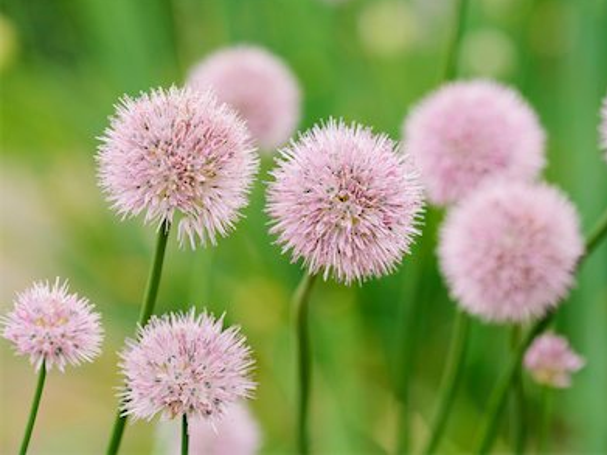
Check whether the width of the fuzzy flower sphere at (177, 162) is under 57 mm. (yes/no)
Yes.
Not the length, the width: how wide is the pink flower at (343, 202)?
40 mm.
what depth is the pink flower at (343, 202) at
421 mm.
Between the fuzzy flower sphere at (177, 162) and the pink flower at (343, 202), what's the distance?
43 mm.
